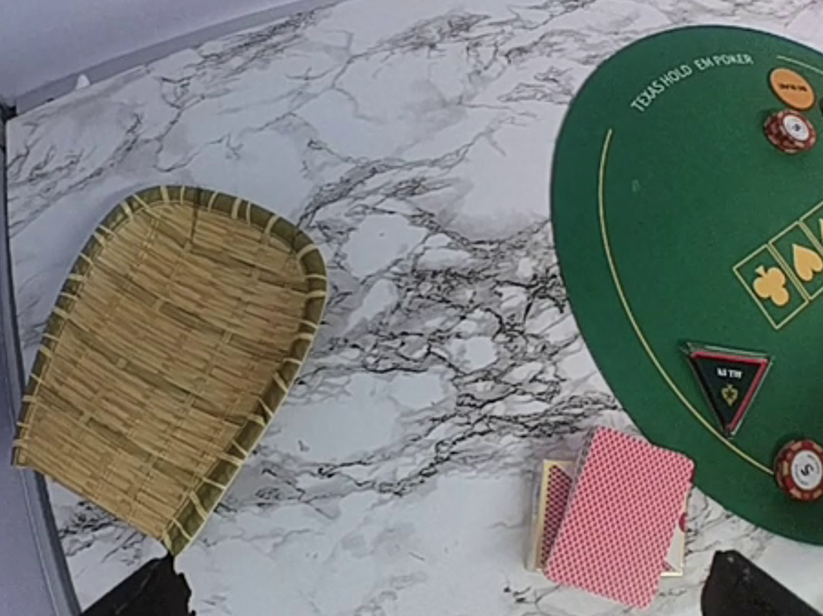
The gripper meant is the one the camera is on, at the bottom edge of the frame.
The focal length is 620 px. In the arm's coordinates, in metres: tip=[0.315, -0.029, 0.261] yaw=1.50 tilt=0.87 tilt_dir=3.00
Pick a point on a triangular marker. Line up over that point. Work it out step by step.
Triangular marker: pixel (729, 376)
Spot straight below the gripper: (411, 563)
Error right in the picture ≈ 0.211 m
Error up in the picture ≈ 0.106 m
Picture right, in the arm's axes = (cos(yaw), sin(yaw)) = (cos(1.50), sin(1.50)) = (0.071, 0.997)
Picture up, in the arm's axes = (-sin(yaw), cos(yaw)) = (-0.997, 0.071)
Move = error right × picture right + error up × picture up = 0.211 × (0.071, 0.997) + 0.106 × (-0.997, 0.071) = (-0.091, 0.218) m
New position = tip + move = (0.315, -0.029) + (-0.091, 0.218) = (0.224, 0.189) m
Distance to move = √((-0.091)² + 0.218²) = 0.236 m
Lined up before the move (within 0.02 m)? 0.236 ≥ 0.02, so no
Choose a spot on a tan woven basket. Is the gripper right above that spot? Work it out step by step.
Tan woven basket: pixel (185, 318)
Spot straight below the gripper: (411, 563)
Error right in the picture ≈ -0.145 m
Error up in the picture ≈ 0.146 m
Picture right, in the arm's axes = (cos(yaw), sin(yaw)) = (cos(1.50), sin(1.50)) = (0.071, 0.997)
Picture up, in the arm's axes = (-sin(yaw), cos(yaw)) = (-0.997, 0.071)
Move = error right × picture right + error up × picture up = -0.145 × (0.071, 0.997) + 0.146 × (-0.997, 0.071) = (-0.156, -0.134) m
New position = tip + move = (0.315, -0.029) + (-0.156, -0.134) = (0.159, -0.163) m
Distance to move = √((-0.156)² + (-0.134)²) = 0.206 m
Lined up (within 0.02 m)? 0.206 ≥ 0.02, so no
